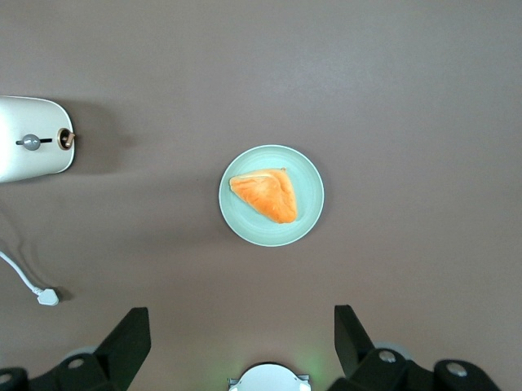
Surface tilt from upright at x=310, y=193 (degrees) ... 84 deg
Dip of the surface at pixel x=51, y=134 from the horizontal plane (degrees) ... 89 deg
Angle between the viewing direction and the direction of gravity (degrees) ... 13 deg
